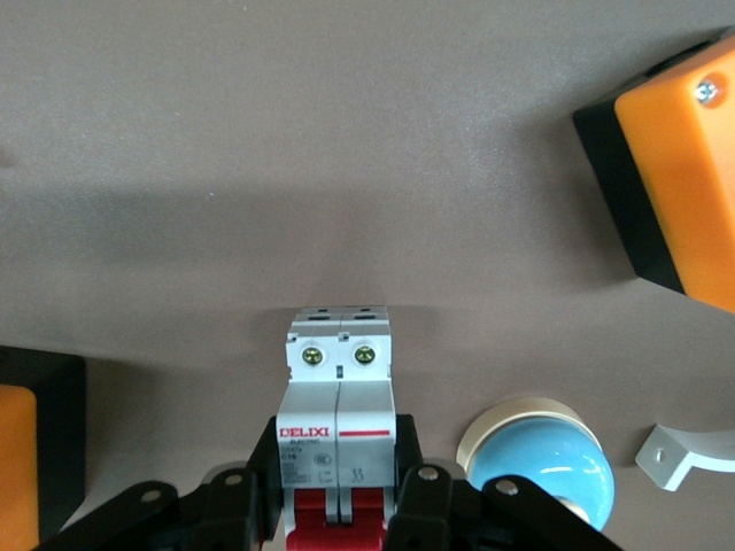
In camera coordinates, the spot at column 118, row 164 has a depth of 0.176 meters.
In camera coordinates, the spot at column 332, row 491 has a depth of 0.135 meters.
In camera coordinates, the circuit breaker at column 340, row 385 has a depth of 0.150 meters.
In camera coordinates, the spot at column 280, row 161 has a depth of 0.177 meters.
In camera coordinates, the spot at column 242, row 381 has a depth of 0.197 meters.
